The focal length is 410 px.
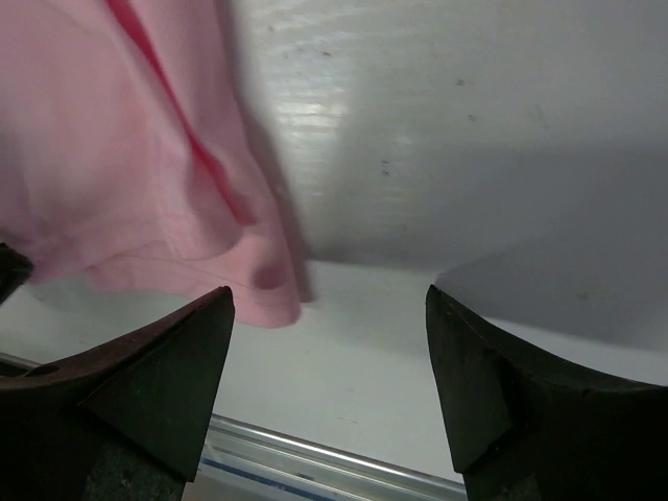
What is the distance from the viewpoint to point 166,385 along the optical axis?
0.095m

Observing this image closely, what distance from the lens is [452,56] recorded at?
0.344ft

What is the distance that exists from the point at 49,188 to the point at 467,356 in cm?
20.6

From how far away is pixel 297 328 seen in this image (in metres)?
0.191

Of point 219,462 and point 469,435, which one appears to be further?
point 219,462

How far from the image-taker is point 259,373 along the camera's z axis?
226mm

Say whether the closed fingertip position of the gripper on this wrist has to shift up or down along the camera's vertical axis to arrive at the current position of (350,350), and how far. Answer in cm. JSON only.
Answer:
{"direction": "down", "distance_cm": 2.8}

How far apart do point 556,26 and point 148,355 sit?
11.7cm

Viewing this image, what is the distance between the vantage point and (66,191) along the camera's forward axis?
0.636 ft

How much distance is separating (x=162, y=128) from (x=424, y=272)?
0.324 feet

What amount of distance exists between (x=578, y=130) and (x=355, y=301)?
0.099 meters

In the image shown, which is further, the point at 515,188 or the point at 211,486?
the point at 211,486

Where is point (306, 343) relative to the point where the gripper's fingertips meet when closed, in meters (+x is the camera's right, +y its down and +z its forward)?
(-0.012, 0.027, 0.046)

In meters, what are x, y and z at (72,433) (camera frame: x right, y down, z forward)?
(-0.042, 0.029, 0.063)

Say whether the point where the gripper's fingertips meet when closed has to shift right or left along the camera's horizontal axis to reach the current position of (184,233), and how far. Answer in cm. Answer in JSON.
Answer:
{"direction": "left", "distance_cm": 4.8}

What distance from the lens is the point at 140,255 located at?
202 millimetres

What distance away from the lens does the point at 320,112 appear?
0.413 ft

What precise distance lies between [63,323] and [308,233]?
0.743 ft

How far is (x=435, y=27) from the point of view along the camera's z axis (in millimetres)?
102

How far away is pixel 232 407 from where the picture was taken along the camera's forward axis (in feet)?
0.857

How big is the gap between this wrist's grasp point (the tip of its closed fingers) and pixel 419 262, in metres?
0.035

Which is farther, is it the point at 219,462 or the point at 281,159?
the point at 219,462

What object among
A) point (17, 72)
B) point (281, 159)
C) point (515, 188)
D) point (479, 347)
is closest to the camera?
point (479, 347)

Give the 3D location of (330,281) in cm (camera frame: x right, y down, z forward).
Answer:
(-0.5, 1.3, 16.6)

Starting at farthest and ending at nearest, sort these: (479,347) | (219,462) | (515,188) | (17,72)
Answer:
1. (219,462)
2. (17,72)
3. (515,188)
4. (479,347)

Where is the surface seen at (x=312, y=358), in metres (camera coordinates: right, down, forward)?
(-0.015, 0.054, 0.201)

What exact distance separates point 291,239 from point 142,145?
0.069m
